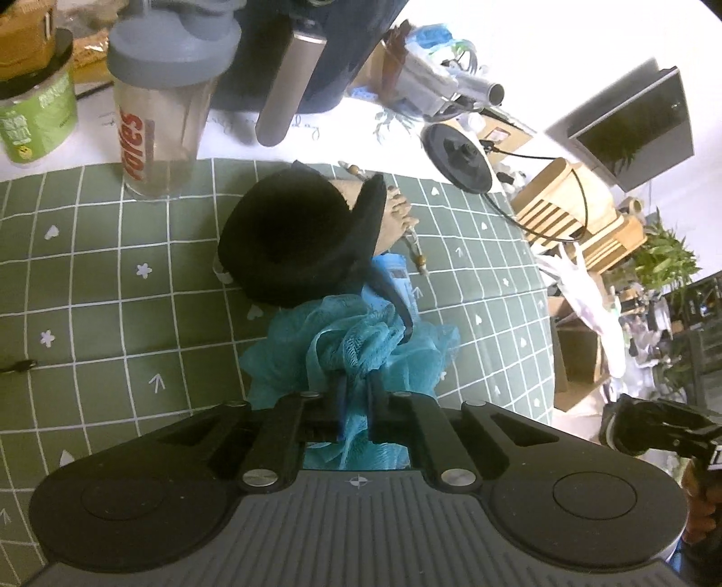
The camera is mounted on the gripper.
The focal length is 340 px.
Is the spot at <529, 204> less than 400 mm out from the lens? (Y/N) N
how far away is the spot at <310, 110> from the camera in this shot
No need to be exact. 380 mm
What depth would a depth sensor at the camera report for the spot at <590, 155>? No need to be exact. 1013 mm
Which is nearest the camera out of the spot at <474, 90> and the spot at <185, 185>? the spot at <185, 185>
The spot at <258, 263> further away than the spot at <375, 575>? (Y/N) Y
